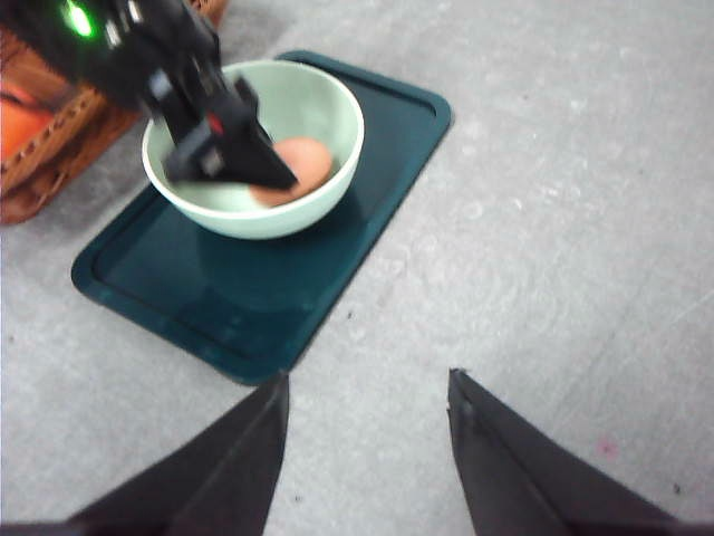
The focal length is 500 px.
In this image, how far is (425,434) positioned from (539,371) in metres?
0.08

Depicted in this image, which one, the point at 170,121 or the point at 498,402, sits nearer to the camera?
the point at 498,402

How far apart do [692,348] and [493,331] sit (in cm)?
11.5

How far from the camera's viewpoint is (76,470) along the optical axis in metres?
0.27

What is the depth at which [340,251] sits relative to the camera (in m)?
0.33

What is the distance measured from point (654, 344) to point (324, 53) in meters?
0.34

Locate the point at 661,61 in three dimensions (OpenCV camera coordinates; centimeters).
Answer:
(25.1, -17.4, 43.2)

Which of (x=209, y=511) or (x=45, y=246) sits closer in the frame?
(x=209, y=511)

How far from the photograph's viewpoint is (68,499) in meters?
0.26

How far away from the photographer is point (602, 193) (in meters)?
0.36

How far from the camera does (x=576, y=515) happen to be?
0.07m

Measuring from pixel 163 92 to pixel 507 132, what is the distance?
254 millimetres

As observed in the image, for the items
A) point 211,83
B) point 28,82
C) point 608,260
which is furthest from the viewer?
point 28,82

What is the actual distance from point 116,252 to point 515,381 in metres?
0.27

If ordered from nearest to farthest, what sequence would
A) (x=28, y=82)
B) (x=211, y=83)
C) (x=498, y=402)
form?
(x=498, y=402) < (x=211, y=83) < (x=28, y=82)

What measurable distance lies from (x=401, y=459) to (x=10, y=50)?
46.3cm

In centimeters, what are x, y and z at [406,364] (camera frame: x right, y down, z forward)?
(2.3, 5.7, 29.5)

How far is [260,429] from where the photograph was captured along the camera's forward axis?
0.10 m

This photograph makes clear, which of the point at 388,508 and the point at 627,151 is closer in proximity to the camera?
the point at 388,508

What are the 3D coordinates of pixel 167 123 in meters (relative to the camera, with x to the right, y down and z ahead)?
(-0.101, -0.073, 0.258)

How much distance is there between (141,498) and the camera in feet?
0.24

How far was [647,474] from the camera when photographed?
0.26 metres

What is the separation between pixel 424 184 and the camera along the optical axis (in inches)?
14.37
